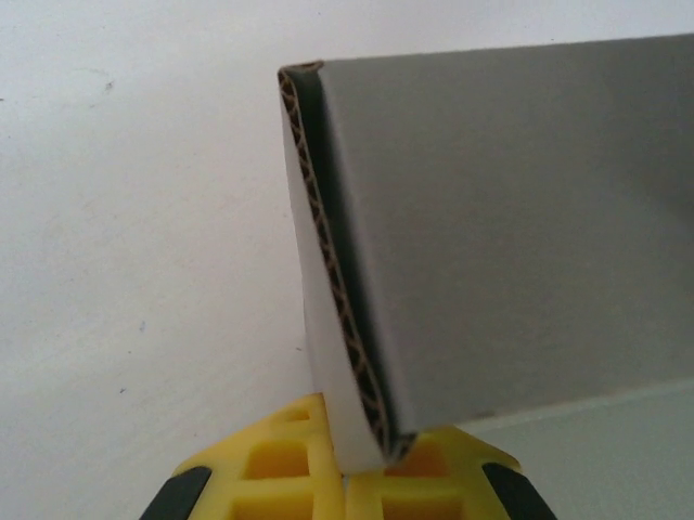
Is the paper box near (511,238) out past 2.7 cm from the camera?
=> yes
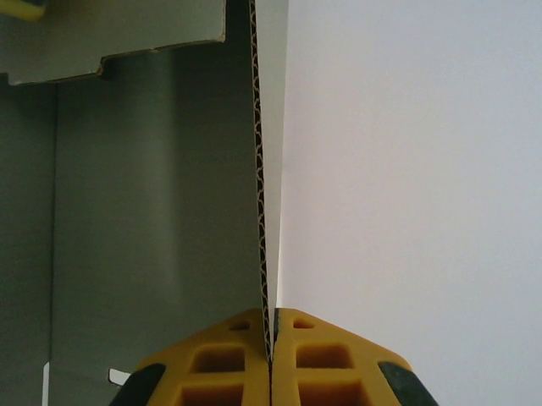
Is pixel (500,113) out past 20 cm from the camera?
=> yes
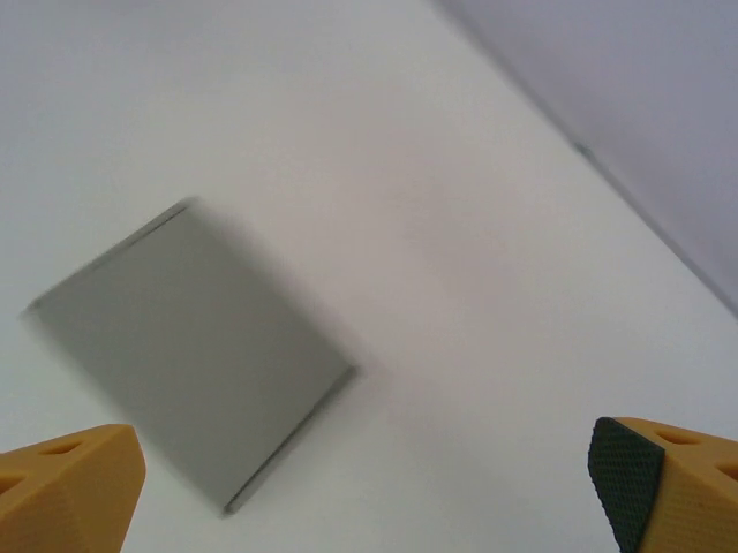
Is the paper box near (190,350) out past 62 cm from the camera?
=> no
